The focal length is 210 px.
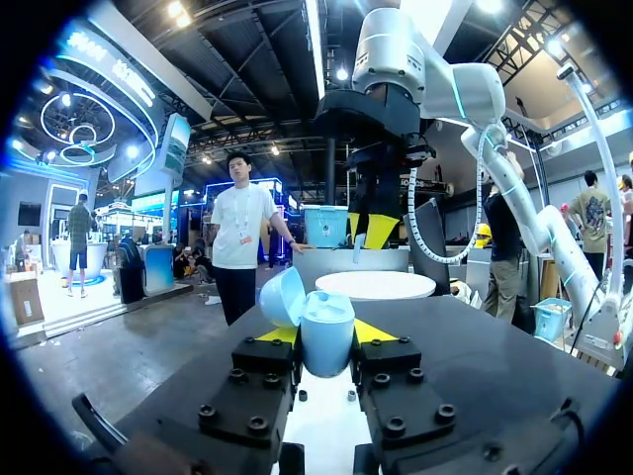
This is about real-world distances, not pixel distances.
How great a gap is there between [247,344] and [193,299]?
325.3cm

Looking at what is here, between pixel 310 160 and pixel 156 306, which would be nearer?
pixel 156 306

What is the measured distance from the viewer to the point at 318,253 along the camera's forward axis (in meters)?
1.417

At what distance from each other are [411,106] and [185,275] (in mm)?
4614

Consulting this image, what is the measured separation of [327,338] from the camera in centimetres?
8.7

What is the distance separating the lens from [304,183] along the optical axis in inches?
228.19

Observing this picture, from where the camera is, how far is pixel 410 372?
6.4 centimetres

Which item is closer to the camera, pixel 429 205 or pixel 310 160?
pixel 429 205

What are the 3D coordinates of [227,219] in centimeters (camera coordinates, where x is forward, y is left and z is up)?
(127.7, 65.3, 15.3)

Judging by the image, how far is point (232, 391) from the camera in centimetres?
5.4

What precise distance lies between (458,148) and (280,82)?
3880 millimetres

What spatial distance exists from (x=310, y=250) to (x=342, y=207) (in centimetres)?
41.5

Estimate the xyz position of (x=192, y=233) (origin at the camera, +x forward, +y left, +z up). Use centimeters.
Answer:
(515.4, 387.6, 26.4)

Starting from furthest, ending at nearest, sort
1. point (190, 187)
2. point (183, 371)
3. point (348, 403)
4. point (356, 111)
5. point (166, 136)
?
point (190, 187), point (166, 136), point (183, 371), point (348, 403), point (356, 111)

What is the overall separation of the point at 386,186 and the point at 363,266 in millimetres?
1262

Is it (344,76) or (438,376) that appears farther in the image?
(344,76)

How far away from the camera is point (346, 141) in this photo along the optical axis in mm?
202

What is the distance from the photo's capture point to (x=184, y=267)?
3507mm

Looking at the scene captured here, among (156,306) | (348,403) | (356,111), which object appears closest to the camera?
(356,111)

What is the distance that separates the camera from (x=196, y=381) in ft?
0.658

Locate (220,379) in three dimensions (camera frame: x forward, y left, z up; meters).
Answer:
(0.221, 0.151, -0.196)

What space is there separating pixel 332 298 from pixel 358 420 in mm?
175

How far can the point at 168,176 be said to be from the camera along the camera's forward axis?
2687mm
